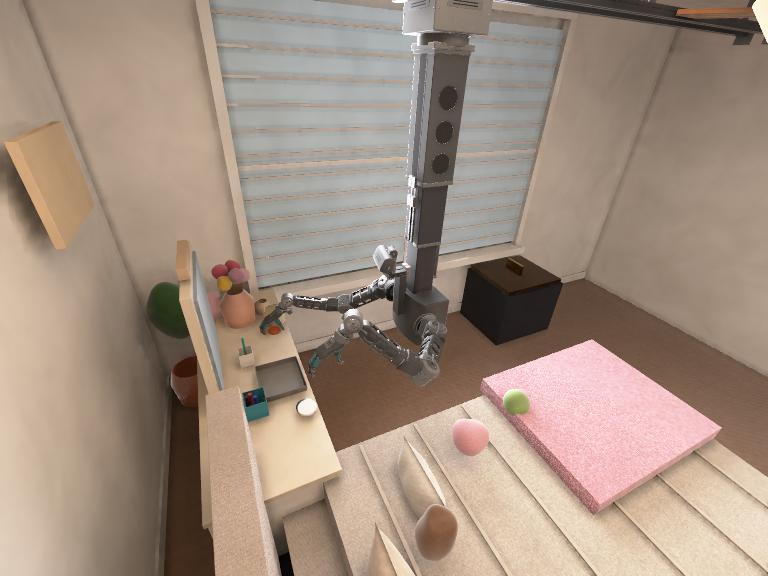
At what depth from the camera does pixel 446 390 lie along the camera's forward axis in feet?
9.37

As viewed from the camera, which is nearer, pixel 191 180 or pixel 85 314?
pixel 85 314

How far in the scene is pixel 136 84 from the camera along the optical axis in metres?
1.86

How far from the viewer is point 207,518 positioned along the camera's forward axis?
4.185 ft

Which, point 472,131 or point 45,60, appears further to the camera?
point 472,131

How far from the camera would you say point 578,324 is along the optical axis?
3694mm

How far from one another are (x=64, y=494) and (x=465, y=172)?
294.9 centimetres

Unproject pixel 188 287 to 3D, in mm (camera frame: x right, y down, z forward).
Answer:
(-765, -2, 1389)

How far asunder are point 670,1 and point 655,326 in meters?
2.83

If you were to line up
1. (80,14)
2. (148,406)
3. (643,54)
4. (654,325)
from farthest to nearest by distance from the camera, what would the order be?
1. (654,325)
2. (643,54)
3. (148,406)
4. (80,14)

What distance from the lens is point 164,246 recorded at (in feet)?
7.52

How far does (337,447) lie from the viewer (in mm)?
2389

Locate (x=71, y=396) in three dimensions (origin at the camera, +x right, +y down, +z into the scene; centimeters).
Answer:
(-112.2, 39.0, 127.5)

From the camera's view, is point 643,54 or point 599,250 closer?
point 643,54

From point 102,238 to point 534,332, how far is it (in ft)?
11.49

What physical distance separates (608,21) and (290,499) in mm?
4008

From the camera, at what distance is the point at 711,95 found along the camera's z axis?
3105mm

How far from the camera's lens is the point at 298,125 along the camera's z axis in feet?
7.31

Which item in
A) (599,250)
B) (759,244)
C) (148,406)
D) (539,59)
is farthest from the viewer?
(599,250)

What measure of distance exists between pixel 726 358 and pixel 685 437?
2.50 meters

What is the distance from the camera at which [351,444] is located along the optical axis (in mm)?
2412

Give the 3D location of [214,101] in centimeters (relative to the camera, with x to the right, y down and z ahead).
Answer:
(-93.2, -102.5, 195.2)

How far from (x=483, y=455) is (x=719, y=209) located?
337.9cm
